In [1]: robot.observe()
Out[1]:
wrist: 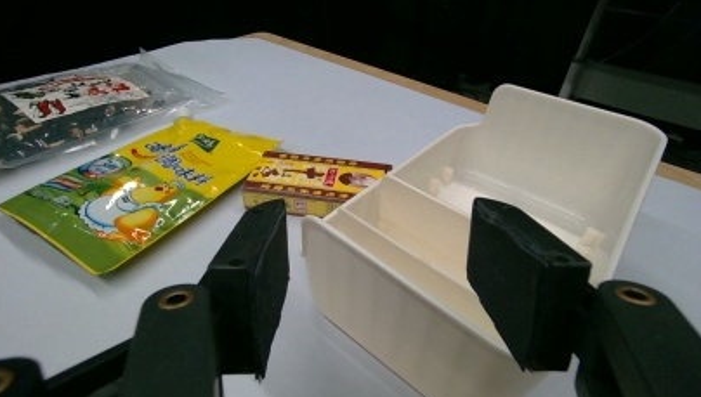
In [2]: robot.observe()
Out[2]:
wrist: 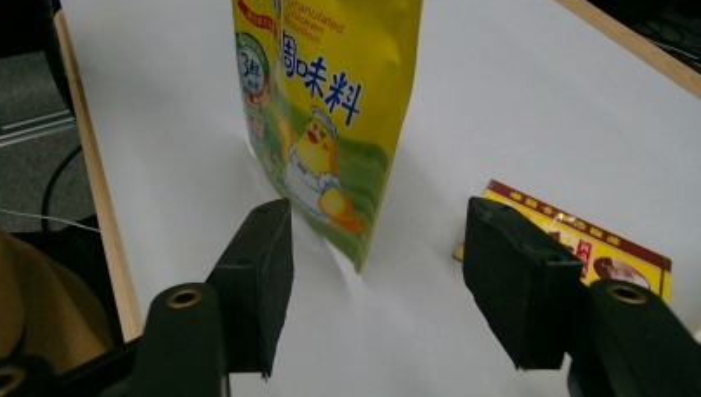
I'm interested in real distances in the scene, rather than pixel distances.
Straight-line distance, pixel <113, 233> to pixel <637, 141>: 424 millimetres.
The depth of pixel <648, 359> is 53 millimetres.
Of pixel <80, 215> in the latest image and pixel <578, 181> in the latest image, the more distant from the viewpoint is pixel <80, 215> in the latest image.
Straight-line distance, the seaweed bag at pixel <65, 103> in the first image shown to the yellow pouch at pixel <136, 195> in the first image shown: 201 millimetres.
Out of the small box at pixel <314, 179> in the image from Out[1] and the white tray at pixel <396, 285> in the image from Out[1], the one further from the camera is the small box.
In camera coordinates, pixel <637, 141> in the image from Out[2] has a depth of 327 millimetres.
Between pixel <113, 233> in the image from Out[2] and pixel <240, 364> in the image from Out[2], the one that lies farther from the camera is pixel <113, 233> in the image from Out[2].
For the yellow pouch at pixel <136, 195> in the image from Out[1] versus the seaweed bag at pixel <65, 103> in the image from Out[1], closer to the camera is the yellow pouch.
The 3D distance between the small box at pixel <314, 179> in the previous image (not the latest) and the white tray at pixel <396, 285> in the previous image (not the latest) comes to 179 millimetres.
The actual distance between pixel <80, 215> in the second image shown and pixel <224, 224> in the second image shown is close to 958 millimetres.
